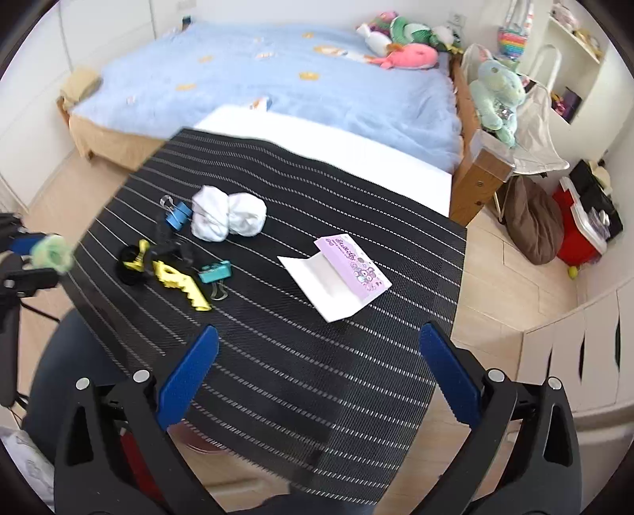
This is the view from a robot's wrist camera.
Where in the image do you see the white crumpled wad, and how far from the camera (in centimetres)?
(228,216), 19.8 centimetres

